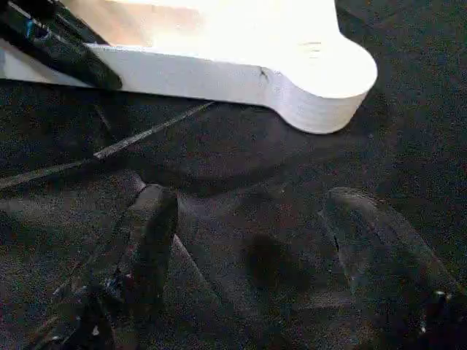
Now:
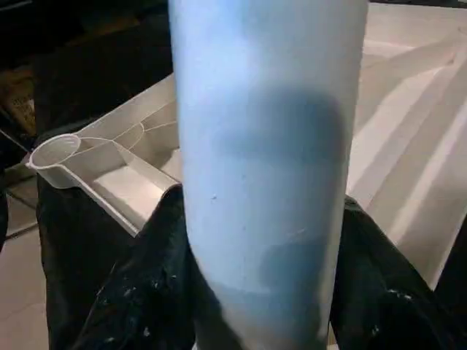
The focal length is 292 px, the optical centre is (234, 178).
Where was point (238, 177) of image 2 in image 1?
out of view
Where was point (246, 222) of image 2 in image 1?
out of view
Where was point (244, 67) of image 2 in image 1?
out of view
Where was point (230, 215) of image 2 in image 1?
out of view
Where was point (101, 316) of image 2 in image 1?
on the gripper
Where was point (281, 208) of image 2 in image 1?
out of view
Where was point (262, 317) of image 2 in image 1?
out of view
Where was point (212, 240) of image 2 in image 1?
out of view
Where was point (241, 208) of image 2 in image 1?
out of view
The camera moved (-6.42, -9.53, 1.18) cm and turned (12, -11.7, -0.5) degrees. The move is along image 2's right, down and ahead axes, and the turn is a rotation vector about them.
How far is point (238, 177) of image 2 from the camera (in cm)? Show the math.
Same point in image 1: out of view, so can't triangulate
Depth by eye ≈ 6.0 cm
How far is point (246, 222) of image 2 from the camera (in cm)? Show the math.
Same point in image 1: out of view, so can't triangulate
Depth by eye ≈ 6.3 cm
